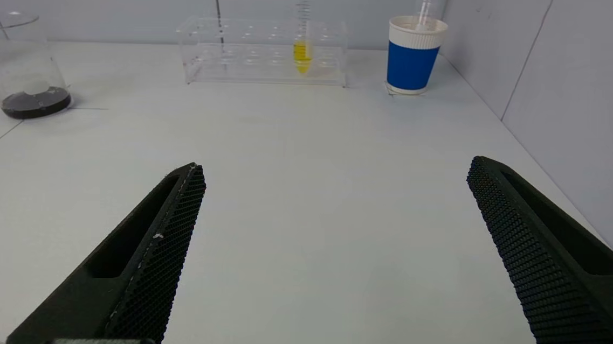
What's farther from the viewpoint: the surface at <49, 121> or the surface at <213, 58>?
The surface at <213, 58>
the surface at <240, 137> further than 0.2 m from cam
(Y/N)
Y
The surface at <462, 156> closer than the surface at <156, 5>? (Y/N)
Y
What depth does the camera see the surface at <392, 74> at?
0.500 m
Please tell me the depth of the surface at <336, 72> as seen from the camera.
0.551 m
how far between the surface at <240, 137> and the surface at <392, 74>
0.240 m
